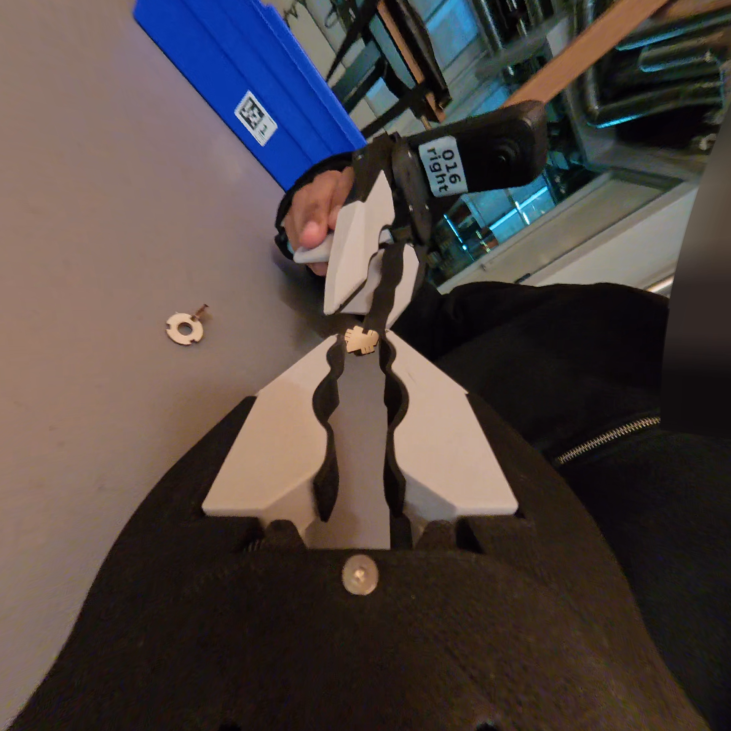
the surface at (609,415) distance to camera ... 254 mm
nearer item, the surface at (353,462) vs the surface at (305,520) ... The surface at (305,520)
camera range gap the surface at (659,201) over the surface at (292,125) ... 2080 mm
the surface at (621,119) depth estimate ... 2801 mm
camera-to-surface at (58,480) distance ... 103 mm
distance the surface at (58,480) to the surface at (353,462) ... 162 mm
